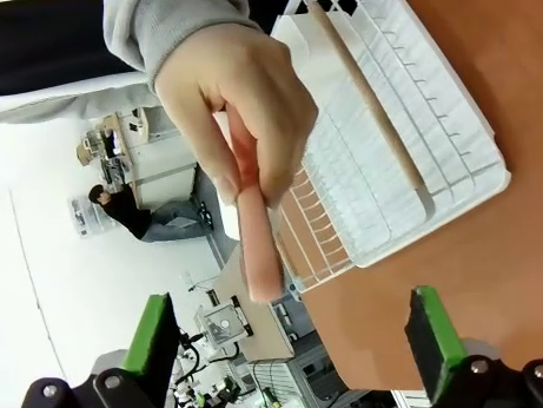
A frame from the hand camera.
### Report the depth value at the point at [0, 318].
roughly 462.7 centimetres

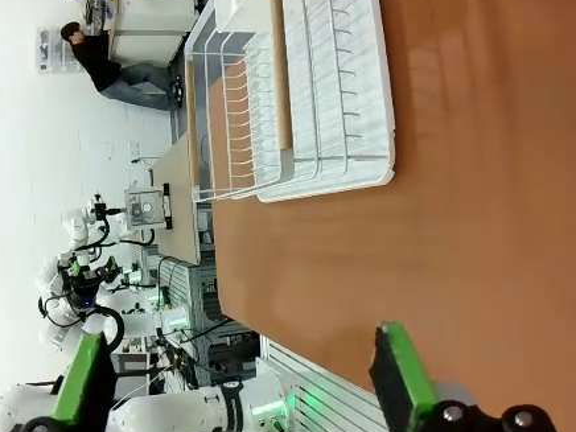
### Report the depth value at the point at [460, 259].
roughly 46.8 centimetres

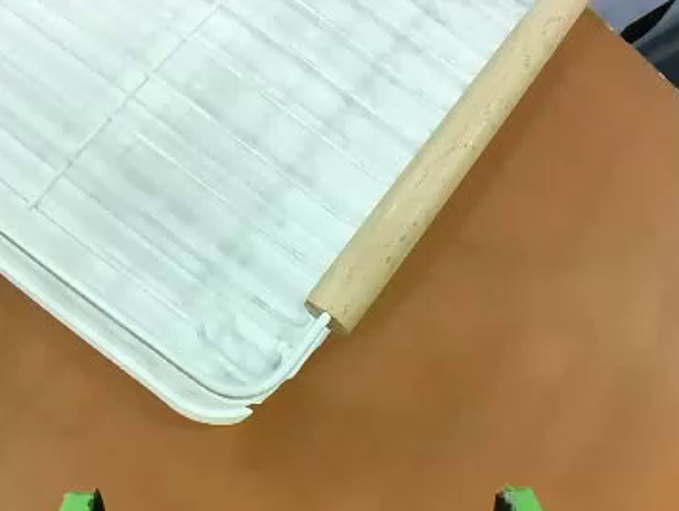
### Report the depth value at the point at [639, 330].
roughly 34.5 centimetres

